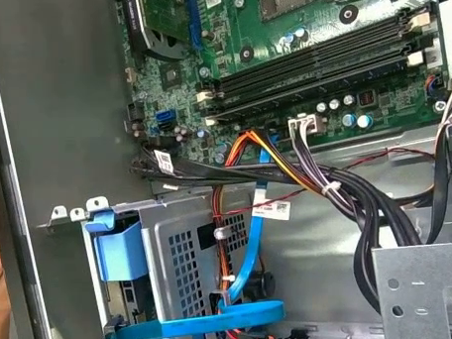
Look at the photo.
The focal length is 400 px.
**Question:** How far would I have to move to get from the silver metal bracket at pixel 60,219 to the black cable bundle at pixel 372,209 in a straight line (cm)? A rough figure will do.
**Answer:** Approx. 18 cm.

